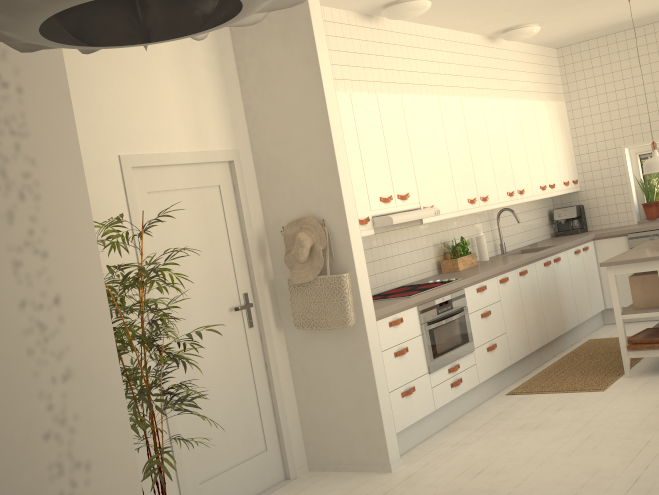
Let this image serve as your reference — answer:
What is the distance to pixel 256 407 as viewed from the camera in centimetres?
528

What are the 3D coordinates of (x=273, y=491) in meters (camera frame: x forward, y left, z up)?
(5.24, 0.33, -1.43)

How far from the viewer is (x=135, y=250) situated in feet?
15.1

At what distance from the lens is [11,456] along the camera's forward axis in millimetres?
1922

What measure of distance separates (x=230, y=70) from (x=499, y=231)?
362cm

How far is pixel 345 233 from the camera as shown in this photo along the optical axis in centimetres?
517

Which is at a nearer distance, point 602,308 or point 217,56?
point 217,56

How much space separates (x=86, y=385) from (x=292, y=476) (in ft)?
11.4

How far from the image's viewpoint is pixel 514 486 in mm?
4559

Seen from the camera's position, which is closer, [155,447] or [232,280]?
[155,447]

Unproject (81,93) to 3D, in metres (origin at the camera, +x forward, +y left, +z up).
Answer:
(4.45, 1.24, 0.77)

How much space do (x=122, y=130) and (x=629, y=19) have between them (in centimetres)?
560

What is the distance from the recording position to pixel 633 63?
892 cm

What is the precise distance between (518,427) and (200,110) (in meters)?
2.81

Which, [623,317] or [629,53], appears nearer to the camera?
[623,317]

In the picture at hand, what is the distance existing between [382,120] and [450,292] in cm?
130

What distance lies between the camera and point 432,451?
5478 millimetres

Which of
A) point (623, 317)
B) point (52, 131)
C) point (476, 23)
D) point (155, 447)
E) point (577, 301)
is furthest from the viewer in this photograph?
point (577, 301)

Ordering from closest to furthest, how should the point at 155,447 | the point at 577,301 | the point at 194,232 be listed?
the point at 155,447 < the point at 194,232 < the point at 577,301

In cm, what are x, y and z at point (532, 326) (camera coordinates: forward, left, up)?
(729, -167, -65)

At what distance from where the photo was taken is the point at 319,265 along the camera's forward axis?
17.1 ft

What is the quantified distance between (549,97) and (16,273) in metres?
7.77

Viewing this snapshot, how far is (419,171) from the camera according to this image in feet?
21.4
